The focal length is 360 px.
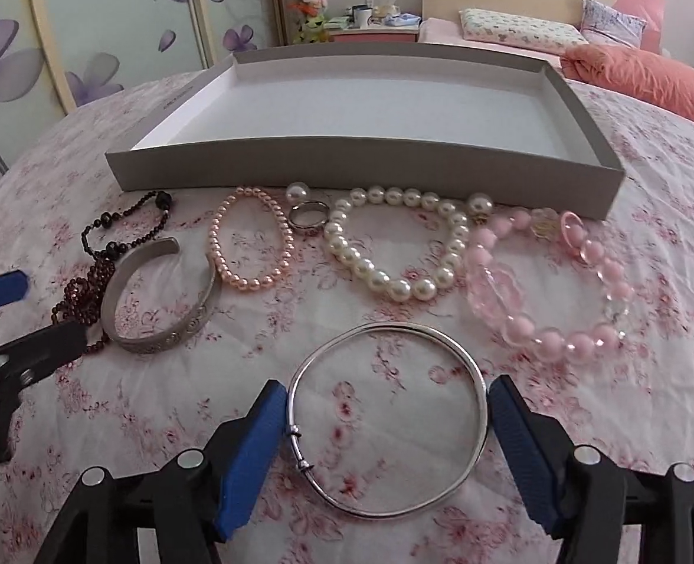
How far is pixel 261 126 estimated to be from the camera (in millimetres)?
259

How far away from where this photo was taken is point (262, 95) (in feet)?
1.00

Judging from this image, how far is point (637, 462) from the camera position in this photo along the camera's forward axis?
3.45 inches

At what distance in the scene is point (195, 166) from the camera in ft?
0.65

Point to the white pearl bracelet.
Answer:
[399, 249]

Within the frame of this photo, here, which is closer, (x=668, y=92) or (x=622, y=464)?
(x=622, y=464)

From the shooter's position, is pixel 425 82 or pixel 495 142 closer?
pixel 495 142

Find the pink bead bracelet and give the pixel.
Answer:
(544, 287)

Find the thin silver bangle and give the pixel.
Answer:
(390,417)

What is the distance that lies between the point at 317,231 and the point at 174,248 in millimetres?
79

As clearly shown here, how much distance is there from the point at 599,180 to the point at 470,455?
0.473 feet

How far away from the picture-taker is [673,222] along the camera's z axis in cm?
16.0

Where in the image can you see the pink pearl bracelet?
[252, 246]

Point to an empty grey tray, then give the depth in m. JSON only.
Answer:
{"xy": [367, 169], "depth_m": 0.178}

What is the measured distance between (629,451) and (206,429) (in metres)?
0.16

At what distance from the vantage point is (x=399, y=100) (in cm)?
26.6

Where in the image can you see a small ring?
[308,215]

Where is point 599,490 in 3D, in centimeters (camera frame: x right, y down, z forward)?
(5.0, 4.2, 5.1)

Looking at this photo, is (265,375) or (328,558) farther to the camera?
(265,375)

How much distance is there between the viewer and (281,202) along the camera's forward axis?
0.20m

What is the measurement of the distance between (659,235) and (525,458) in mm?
177

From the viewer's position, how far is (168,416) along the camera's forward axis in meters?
0.12

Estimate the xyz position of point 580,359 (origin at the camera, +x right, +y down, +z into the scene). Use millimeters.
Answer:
(87, 29, 114)
